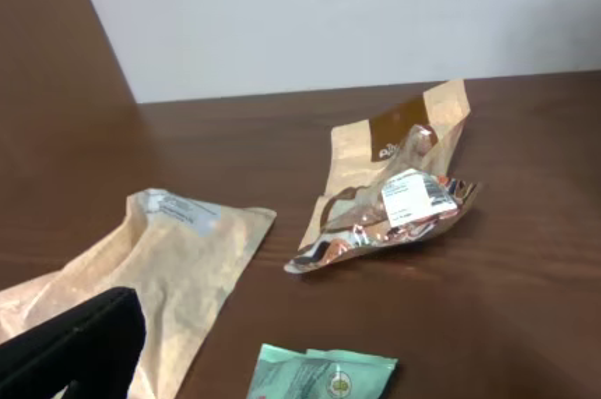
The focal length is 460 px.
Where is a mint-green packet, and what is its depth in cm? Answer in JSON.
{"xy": [319, 377], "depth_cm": 23.2}
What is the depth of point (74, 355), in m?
0.073
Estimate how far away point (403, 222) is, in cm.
32.5
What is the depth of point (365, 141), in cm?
48.7
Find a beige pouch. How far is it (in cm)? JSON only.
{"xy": [176, 253], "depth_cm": 34.8}
